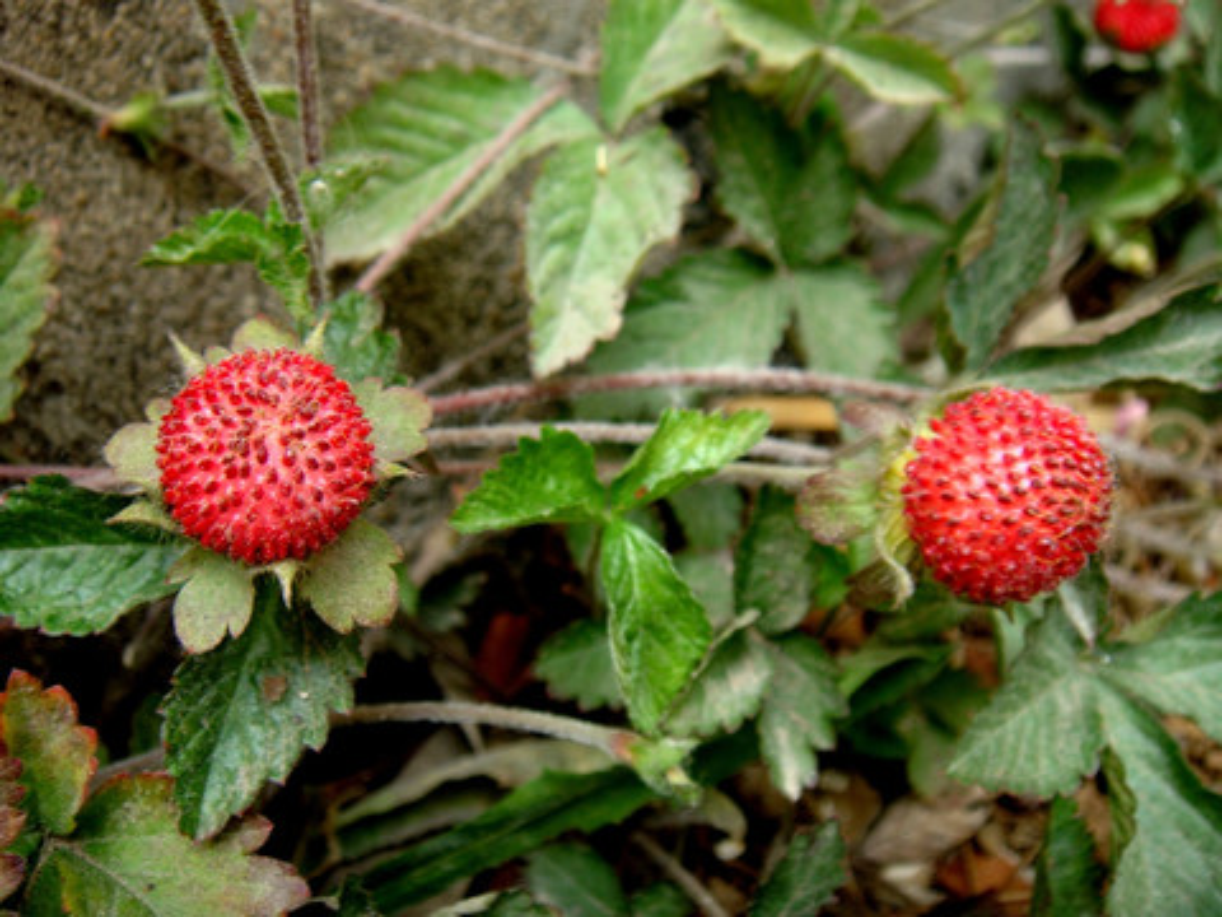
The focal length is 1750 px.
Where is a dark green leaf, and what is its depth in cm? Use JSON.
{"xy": [253, 709], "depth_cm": 9.6}
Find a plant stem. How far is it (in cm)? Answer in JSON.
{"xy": [678, 380], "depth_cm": 11.9}
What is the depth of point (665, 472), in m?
0.102
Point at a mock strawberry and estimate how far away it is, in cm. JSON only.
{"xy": [1006, 495], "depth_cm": 9.9}
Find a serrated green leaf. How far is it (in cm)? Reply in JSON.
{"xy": [434, 151], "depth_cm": 12.1}
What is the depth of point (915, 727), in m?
0.117
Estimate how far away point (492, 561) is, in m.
0.126
